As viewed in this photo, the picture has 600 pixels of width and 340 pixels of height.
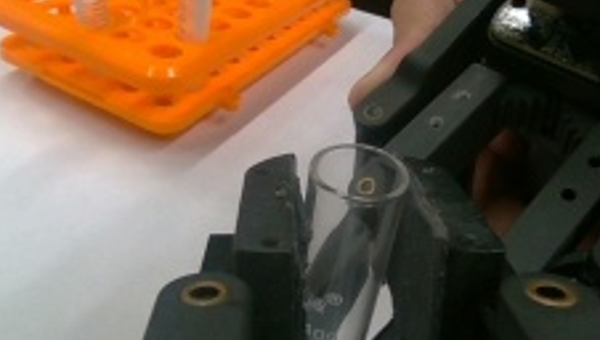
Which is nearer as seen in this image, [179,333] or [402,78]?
[179,333]

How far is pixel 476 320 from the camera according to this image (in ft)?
0.260

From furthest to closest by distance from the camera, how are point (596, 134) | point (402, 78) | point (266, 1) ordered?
point (266, 1)
point (402, 78)
point (596, 134)

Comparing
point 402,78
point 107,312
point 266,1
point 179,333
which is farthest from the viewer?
point 266,1

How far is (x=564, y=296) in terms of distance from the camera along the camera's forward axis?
7.3 cm

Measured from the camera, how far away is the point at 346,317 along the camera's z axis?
0.318 ft

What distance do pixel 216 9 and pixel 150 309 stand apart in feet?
0.607

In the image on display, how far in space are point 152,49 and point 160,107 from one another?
0.096 feet

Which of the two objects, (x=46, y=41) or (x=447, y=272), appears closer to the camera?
(x=447, y=272)

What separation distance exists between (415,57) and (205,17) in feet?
0.528

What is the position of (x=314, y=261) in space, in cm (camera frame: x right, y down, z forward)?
(0.2, 1.5, 9.3)

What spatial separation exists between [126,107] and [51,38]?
0.050 meters

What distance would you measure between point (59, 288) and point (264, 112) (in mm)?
166

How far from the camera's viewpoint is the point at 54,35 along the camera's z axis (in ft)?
0.940

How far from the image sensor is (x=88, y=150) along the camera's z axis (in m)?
0.292

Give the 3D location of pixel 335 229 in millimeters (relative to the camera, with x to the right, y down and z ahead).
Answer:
(6, 9, 90)

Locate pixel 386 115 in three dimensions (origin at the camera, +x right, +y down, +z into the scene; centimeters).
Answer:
(2.2, -1.4, 14.6)

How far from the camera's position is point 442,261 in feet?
0.254

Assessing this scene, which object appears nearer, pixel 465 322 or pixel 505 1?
pixel 465 322

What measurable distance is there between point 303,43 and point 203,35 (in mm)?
141

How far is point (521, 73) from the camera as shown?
14.9 centimetres

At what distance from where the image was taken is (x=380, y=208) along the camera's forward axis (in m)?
0.089

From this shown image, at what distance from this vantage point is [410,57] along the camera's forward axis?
0.504ft
